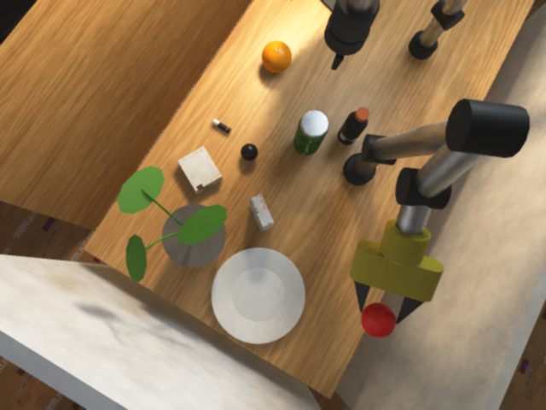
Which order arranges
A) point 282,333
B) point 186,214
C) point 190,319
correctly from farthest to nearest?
point 190,319 > point 282,333 > point 186,214

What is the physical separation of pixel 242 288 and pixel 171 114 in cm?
101.6

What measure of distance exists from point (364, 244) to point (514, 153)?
29.4cm

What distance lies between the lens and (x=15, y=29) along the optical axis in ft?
2.614

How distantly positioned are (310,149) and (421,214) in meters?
0.408

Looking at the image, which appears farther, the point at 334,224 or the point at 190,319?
the point at 190,319

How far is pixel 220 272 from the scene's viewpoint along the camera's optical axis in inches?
36.88

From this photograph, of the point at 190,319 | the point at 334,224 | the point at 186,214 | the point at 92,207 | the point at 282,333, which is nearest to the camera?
the point at 186,214

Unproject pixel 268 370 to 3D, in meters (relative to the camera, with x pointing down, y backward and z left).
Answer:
(0.435, -1.063, 0.012)

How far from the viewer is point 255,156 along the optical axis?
3.223 feet

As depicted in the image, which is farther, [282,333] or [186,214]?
[282,333]

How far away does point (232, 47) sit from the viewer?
1.061 metres

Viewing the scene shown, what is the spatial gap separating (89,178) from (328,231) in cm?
85.2

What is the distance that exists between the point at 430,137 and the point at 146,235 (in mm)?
679

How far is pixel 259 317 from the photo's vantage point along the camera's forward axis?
3.082ft

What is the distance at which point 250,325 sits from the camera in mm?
932

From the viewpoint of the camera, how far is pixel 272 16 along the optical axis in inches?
42.71

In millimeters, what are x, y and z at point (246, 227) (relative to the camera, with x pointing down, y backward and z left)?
(55, -979, 63)

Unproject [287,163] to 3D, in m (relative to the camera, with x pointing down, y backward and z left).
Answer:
(-0.104, -1.015, -0.038)

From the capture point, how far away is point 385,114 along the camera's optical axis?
105.6 centimetres

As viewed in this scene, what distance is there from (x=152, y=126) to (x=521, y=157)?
1262mm

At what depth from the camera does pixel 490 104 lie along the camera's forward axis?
0.436 meters

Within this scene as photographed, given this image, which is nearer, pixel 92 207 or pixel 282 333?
pixel 282 333
